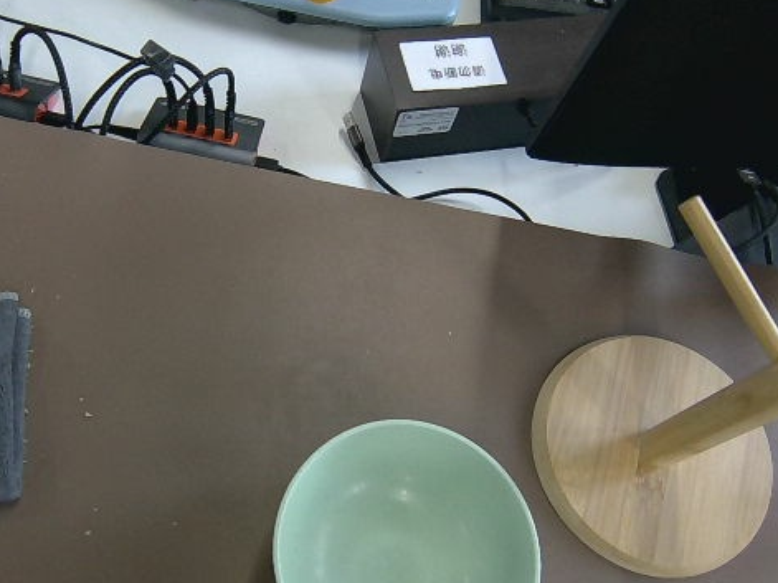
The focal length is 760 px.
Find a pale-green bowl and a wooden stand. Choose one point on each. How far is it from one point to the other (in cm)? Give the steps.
Pale-green bowl: pixel (407, 560), depth ≈ 42.1 cm
Wooden stand: pixel (653, 461), depth ≈ 44.8 cm
Offset across the image ≈ 15.6 cm
Depth offset = 44.8 - 42.1 = 2.7 cm
Total distance = √(offset across the image² + depth offset²) = √(15.6² + 2.7²) = 15.8 cm
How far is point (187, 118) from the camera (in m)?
0.604
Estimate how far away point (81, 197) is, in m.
0.494
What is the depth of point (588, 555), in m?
0.445
